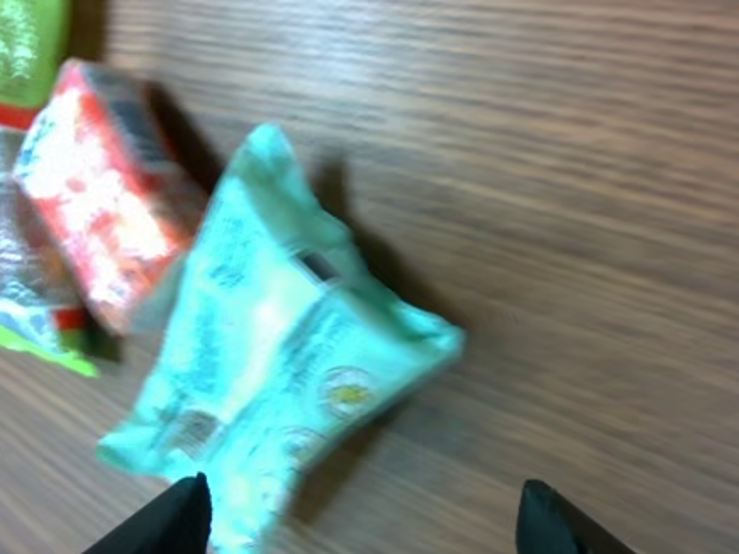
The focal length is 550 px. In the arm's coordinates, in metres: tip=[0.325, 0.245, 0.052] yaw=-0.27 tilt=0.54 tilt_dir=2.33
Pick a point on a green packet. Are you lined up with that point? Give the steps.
Green packet: at (297, 348)
Where the gripper would land: (469, 399)
Offset right in the image ≈ -0.030 m
Offset up in the image ≈ 0.019 m
Image right, in the arm's axes = (cos(yaw), sin(yaw)) = (cos(-0.27), sin(-0.27)) = (0.964, -0.267)
Image up, in the arm's axes = (-sin(yaw), cos(yaw)) = (0.267, 0.964)
Move = offset right · image right + offset up · image up = -0.030 · (0.964, -0.267) + 0.019 · (0.267, 0.964) = (-0.024, 0.026) m
New position = tip + move = (0.325, 0.245) + (-0.024, 0.026) = (0.301, 0.271) m
Length of the move = √((-0.024)² + 0.026²) = 0.035 m
Lined up (within 0.02 m)? 0.035 ≥ 0.02, so no
